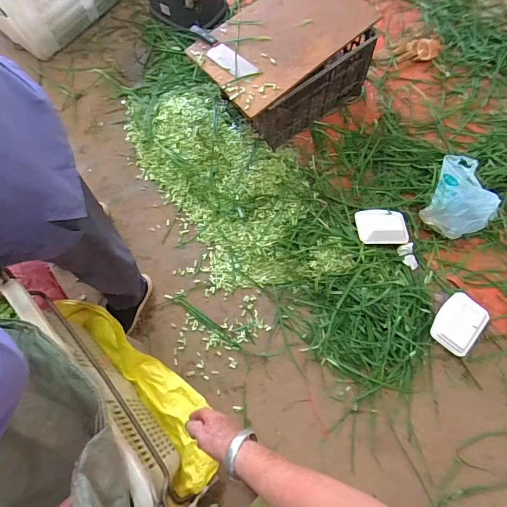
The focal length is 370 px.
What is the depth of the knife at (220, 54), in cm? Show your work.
Edge pixels: (189, 28), (252, 75)
Real span across the view ≈ 24.7 cm
Span in the image = √((252 - 189)² + (75 - 28)²) = 79 px
Depth = focal length × real span / span in the image = 370 × 24.7 / 79 = 115.7 cm
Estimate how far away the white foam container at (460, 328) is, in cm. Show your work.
Edge pixels: (474, 300), (442, 346)
Real span across the view ≈ 16.9 cm
Span in the image = √((474 - 442)² + (346 - 300)²) = 56 px
Depth = focal length × real span / span in the image = 370 × 16.9 / 56 = 111.7 cm
